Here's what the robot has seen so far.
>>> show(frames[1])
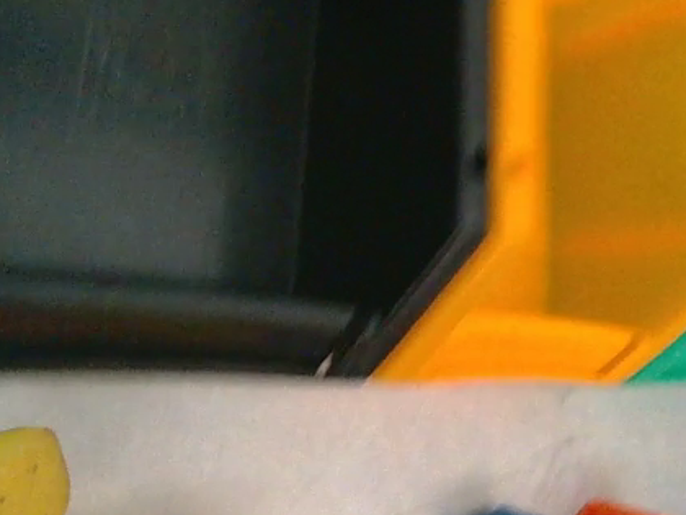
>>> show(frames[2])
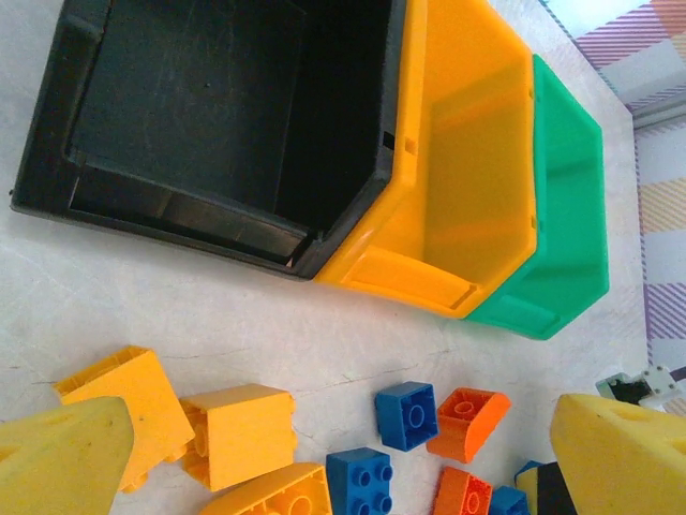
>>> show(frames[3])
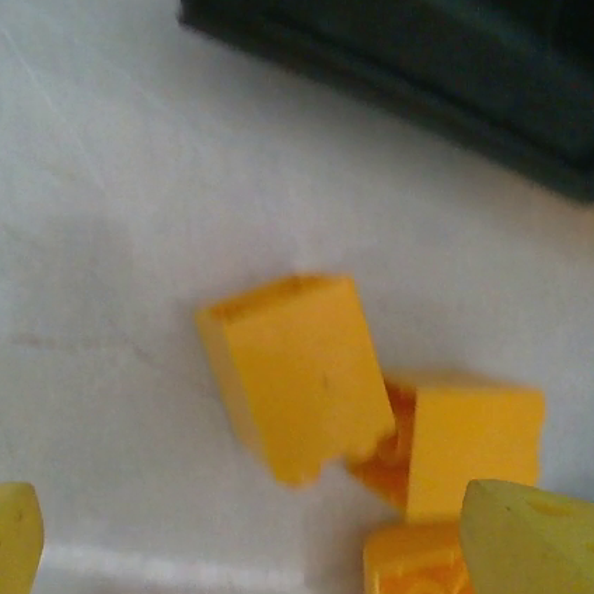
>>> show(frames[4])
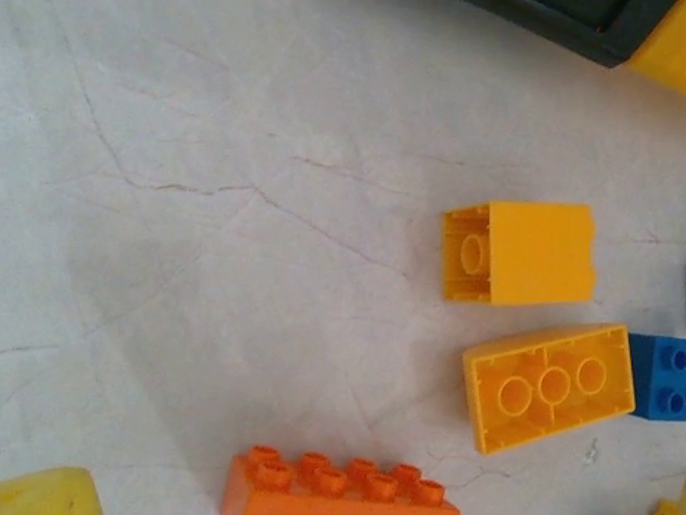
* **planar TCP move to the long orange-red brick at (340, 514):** left: 0.01 m and down: 0.05 m
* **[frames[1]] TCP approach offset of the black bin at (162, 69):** 0.12 m
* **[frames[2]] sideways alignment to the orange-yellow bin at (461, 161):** right: 0.09 m
